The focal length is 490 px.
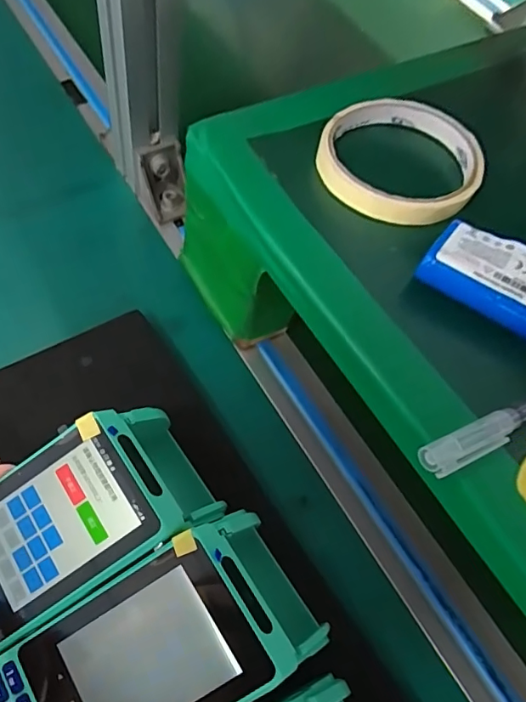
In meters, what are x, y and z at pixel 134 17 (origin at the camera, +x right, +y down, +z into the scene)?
(-0.086, -0.200, 0.350)

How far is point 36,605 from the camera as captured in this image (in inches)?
7.84

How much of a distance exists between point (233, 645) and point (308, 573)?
0.090 m

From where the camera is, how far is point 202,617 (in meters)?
0.199

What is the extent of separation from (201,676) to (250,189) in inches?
9.83

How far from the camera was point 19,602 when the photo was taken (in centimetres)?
20.0

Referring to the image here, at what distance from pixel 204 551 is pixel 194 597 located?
0.84 inches

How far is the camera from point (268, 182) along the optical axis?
30.0 centimetres

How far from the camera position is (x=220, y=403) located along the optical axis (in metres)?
0.338

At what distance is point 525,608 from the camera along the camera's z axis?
20.2cm

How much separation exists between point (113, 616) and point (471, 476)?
0.166 meters

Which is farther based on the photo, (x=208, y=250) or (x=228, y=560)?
(x=208, y=250)

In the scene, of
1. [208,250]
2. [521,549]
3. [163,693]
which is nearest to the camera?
[163,693]

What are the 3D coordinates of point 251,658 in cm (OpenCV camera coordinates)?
(-0.5, 13.1, 18.9)

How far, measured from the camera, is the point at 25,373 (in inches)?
12.26

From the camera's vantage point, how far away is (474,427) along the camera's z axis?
0.718 ft

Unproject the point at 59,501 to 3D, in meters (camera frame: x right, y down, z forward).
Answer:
(-0.101, 0.074, 0.221)

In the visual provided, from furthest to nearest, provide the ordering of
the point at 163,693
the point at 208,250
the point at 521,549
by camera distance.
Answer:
the point at 208,250
the point at 521,549
the point at 163,693

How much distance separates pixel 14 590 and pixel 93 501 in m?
0.057

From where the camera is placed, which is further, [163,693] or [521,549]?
[521,549]

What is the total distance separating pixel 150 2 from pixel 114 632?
0.365 metres

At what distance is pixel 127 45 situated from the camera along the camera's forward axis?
36.2cm
